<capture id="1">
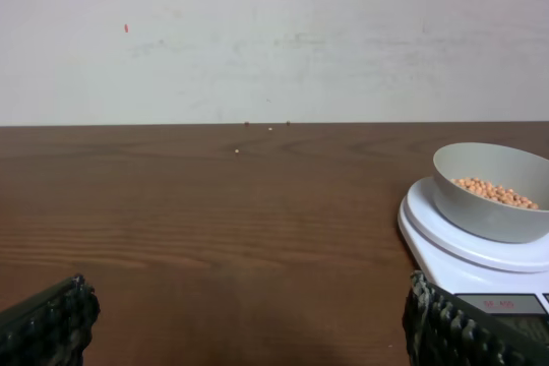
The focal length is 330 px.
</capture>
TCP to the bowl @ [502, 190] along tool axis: 23 cm.
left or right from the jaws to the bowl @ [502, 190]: Right.
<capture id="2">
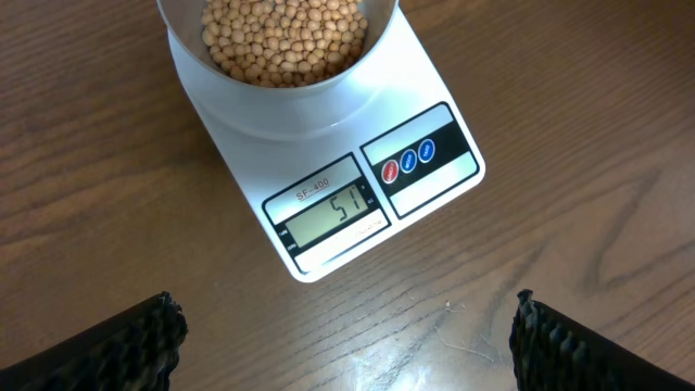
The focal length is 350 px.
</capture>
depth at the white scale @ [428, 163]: 24 cm.
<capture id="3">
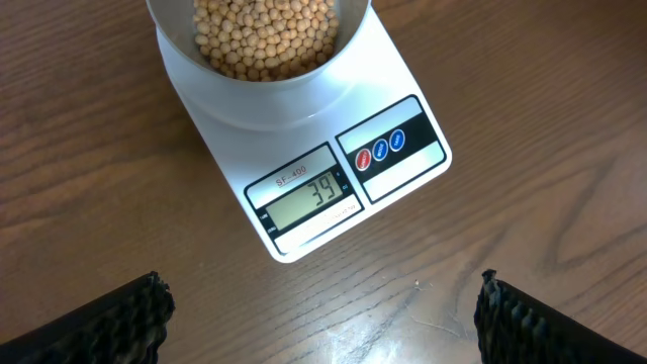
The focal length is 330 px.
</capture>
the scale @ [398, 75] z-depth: 24 cm.
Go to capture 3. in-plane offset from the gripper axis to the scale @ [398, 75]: Right 5 cm, up 4 cm.
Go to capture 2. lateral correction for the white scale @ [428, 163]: Right.
